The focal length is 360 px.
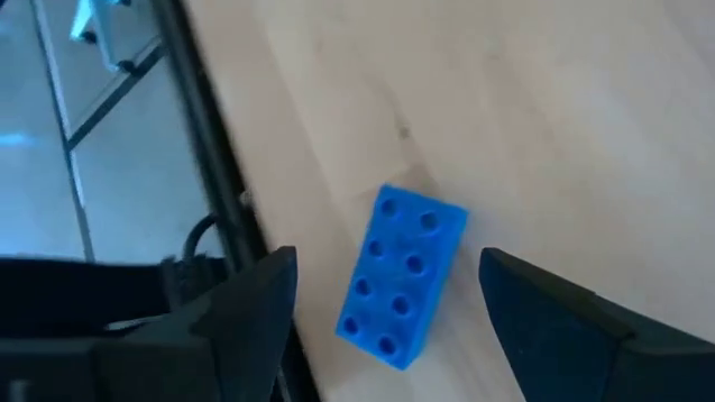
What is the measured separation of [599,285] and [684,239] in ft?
0.093

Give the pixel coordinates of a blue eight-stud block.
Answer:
(400, 277)

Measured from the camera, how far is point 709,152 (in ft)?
0.372

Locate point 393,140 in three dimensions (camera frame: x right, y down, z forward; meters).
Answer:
(0.016, -0.027, 0.165)

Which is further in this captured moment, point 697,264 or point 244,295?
point 697,264

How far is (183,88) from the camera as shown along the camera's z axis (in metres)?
0.234

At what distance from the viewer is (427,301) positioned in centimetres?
13.3

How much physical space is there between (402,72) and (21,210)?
250.6 cm

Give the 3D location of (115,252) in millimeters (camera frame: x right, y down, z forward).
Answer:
(-1021, 215, 1511)

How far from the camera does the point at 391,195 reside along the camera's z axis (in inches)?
5.55

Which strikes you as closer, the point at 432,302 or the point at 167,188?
the point at 432,302

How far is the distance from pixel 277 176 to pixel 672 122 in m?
0.167

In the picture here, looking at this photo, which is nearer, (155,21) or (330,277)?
(330,277)

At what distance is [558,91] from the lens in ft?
0.440

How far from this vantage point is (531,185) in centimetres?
13.7

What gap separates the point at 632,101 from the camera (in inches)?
4.85

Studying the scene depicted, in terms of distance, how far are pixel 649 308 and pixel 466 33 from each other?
0.398 ft

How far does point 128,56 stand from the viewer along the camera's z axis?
1530 millimetres

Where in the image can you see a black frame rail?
[207, 133]
